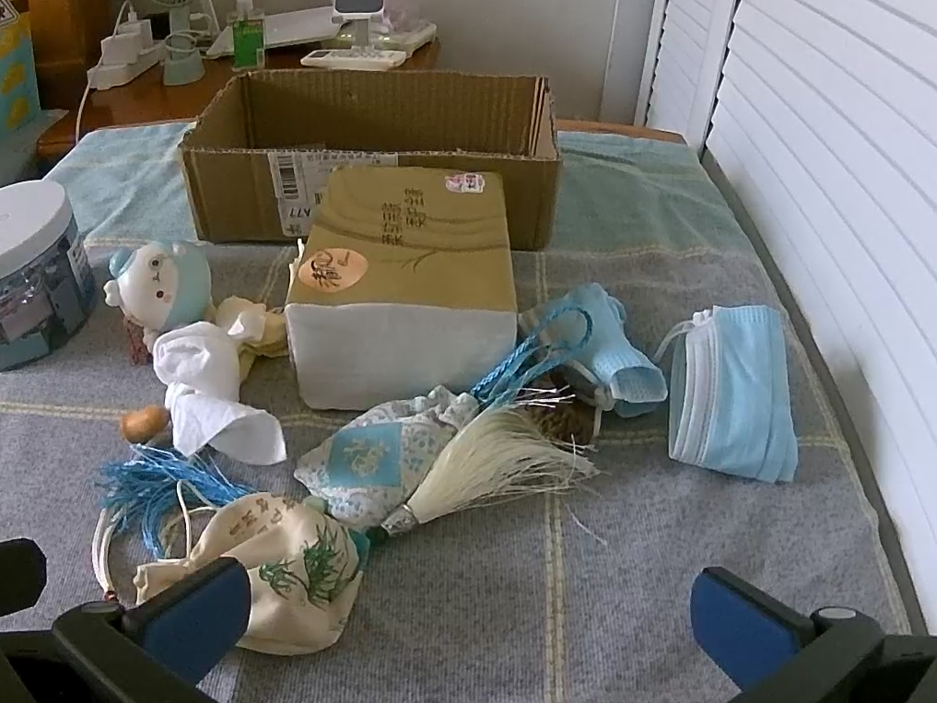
**Question:** Judging by the image, how wide do you think the tissue pack near [402, 299] is?
**Answer:** 0.094 m

**Question:** Tell me which of the white-lidded jar near [7, 270] and the cardboard box near [258, 158] is more distant from the lens.
**Answer:** The cardboard box

**Question:** How far are the small plush doll near [161, 283] and the cardboard box near [258, 158] from each other?
**Answer:** 0.107 m

